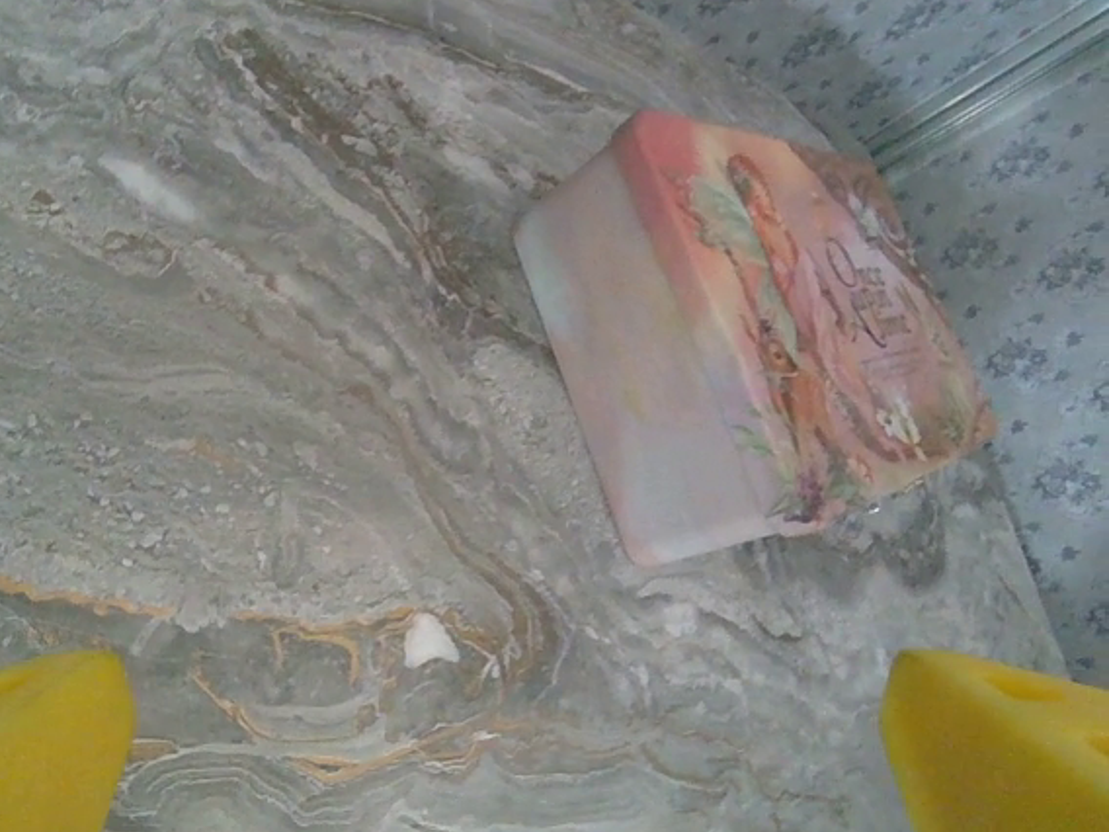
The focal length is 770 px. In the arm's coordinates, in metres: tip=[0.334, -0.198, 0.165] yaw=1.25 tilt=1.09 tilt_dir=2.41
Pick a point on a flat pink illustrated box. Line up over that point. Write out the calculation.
Flat pink illustrated box: pixel (758, 327)
Spot straight below the gripper: (152, 761)
Gap right in the image ≈ 0.169 m
Gap up in the image ≈ 0.157 m
Image right, in the arm's axes = (cos(yaw), sin(yaw)) = (cos(1.25), sin(1.25)) = (0.315, 0.949)
Image up, in the arm's axes = (-sin(yaw), cos(yaw)) = (-0.949, 0.315)
Move = gap right × image right + gap up × image up = 0.169 × (0.315, 0.949) + 0.157 × (-0.949, 0.315) = (-0.096, 0.210) m
New position = tip + move = (0.334, -0.198) + (-0.096, 0.210) = (0.238, 0.012) m
Distance to move = √((-0.096)² + 0.210²) = 0.231 m
Lined up before the move (within 0.02 m)? 0.231 ≥ 0.02, so no
